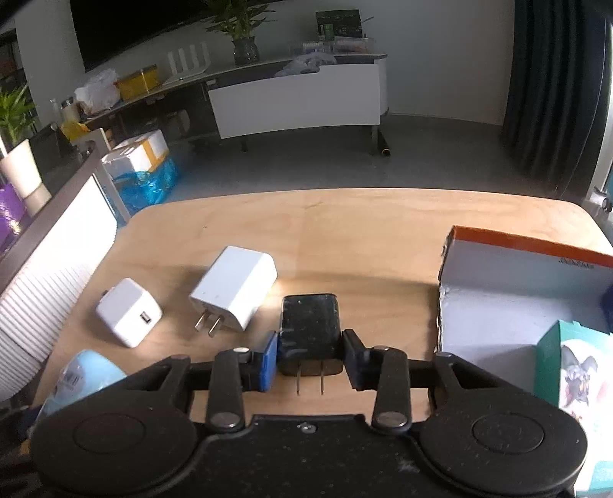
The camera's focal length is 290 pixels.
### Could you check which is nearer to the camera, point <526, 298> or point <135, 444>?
point <135, 444>

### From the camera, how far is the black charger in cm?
roughly 13.0 centimetres

